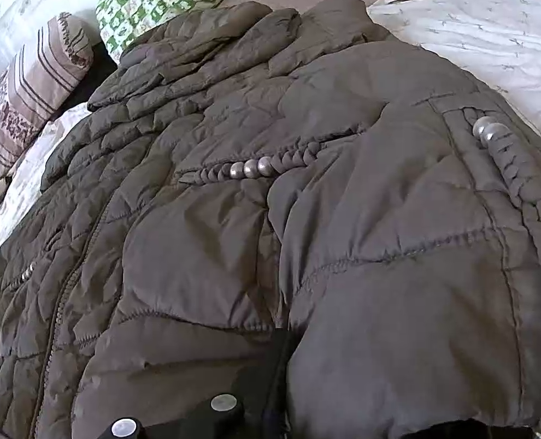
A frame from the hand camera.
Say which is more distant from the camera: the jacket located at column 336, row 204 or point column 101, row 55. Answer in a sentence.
Of the pair the jacket located at column 336, row 204 and point column 101, row 55, the one farther out is point column 101, row 55.
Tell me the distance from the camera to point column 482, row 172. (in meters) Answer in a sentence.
The scene depth at point column 482, row 172 is 0.091 m.
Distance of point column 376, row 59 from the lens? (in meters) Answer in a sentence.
Seen from the camera, point column 376, row 59 lies at a depth of 0.218 m.
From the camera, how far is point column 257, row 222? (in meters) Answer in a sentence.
Along the camera's viewing axis, point column 257, row 222 is 0.146 m out.
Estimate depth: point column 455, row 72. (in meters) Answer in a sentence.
From where the picture was taken, point column 455, row 72 is about 0.161 m away.
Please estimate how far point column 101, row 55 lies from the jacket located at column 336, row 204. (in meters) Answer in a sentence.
distance from point column 101, row 55 to the jacket located at column 336, row 204 is roughly 0.913 m
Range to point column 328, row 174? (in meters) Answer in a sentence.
The camera sees point column 328, row 174 at a depth of 0.136 m.
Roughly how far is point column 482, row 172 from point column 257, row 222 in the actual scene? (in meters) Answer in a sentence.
Taking depth into account, point column 482, row 172 and point column 257, row 222 are 0.092 m apart.
